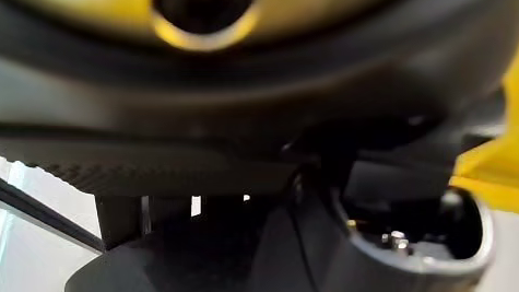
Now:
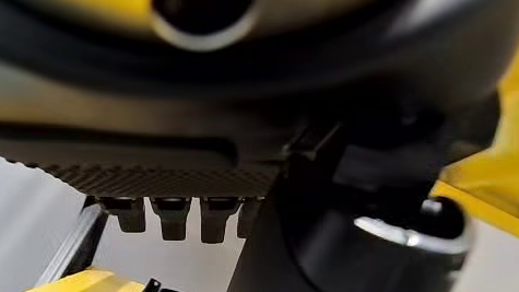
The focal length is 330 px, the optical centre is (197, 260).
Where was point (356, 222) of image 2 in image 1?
moved
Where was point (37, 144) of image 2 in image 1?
on the gripper
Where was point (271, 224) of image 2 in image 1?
on the gripper
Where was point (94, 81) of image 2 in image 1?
on the gripper
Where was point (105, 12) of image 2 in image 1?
on the gripper
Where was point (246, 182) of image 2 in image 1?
on the gripper
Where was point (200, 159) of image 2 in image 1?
on the gripper
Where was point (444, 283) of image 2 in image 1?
on the gripper
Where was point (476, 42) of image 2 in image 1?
on the gripper
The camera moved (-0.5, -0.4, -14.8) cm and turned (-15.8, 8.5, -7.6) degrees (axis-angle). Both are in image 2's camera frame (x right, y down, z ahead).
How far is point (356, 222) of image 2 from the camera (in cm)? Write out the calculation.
Same point in image 1: it moved, so can't triangulate
Depth by eye ≈ 6.1 cm
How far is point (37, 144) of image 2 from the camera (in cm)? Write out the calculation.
Same point in image 1: it moves with the camera, so can't triangulate
Depth by eye ≈ 6.7 cm
